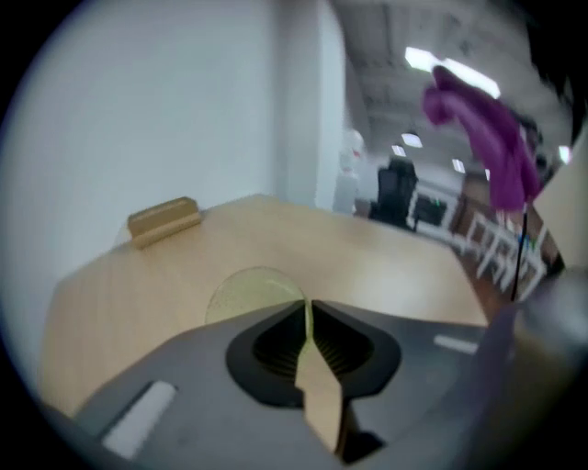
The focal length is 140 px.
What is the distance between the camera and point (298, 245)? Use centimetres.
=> 35.3
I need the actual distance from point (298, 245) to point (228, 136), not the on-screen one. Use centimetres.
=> 56.4
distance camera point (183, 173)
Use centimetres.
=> 39.3
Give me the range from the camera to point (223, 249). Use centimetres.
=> 30.3
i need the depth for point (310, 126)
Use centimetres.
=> 73.1
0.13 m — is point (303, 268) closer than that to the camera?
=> no
